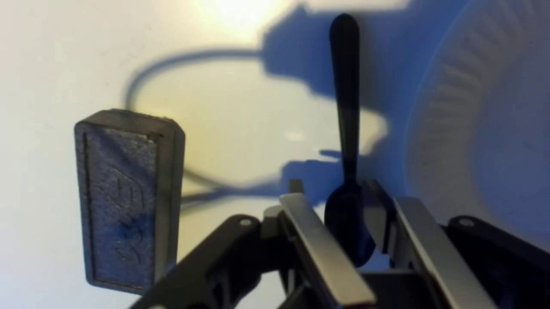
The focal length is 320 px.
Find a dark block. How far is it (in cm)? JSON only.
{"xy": [125, 201], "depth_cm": 19.1}
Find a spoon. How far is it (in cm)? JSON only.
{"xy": [347, 86], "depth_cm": 17.3}
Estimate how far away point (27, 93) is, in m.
0.202
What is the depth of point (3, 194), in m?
0.236
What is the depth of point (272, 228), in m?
0.121
